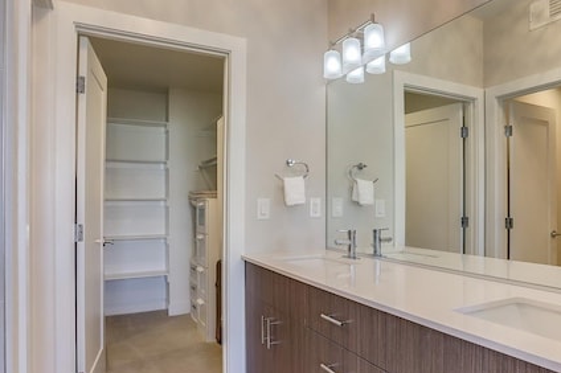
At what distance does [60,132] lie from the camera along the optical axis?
209 centimetres

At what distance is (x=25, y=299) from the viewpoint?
1343 mm

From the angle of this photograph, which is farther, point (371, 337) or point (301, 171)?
point (301, 171)

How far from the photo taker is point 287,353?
1.81 m

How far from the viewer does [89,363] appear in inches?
90.8

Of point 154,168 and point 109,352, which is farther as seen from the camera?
point 154,168

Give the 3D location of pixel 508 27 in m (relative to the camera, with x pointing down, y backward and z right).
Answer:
(-0.61, -1.52, 0.87)

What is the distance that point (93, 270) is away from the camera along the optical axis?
7.97 ft

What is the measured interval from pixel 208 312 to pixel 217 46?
2185mm

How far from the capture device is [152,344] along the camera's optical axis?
3.47 m

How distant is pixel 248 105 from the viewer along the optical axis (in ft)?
8.12

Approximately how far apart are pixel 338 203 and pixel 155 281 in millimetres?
2865

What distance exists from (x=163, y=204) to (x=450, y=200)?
138 inches

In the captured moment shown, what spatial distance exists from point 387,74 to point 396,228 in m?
0.84

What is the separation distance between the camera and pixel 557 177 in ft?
4.37

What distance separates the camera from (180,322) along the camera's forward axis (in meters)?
4.16

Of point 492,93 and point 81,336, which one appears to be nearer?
point 492,93

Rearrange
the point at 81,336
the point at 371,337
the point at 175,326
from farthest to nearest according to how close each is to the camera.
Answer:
the point at 175,326, the point at 81,336, the point at 371,337

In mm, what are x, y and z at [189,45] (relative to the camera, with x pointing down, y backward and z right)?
(-756, -2382, -473)

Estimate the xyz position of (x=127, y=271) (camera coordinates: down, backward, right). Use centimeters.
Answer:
(89, -453, -155)

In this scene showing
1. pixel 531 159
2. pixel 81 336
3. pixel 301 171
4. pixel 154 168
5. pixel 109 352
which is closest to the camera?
pixel 531 159

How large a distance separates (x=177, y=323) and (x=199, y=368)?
1256 millimetres

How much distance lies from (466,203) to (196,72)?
2958mm
